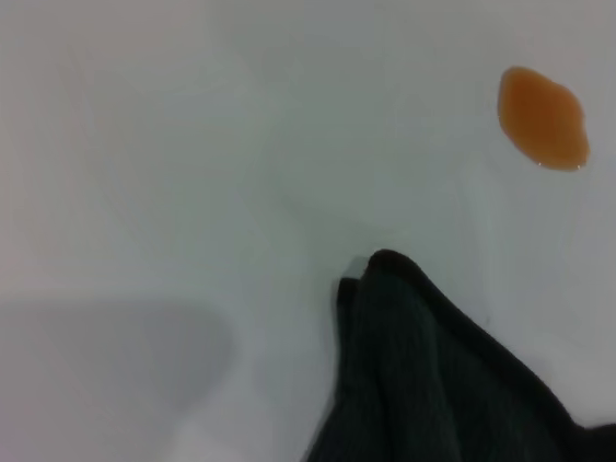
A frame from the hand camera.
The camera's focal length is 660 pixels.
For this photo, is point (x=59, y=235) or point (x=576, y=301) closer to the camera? point (x=59, y=235)
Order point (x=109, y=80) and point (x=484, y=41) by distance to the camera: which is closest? point (x=109, y=80)
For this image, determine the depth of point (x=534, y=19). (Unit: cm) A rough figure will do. 28
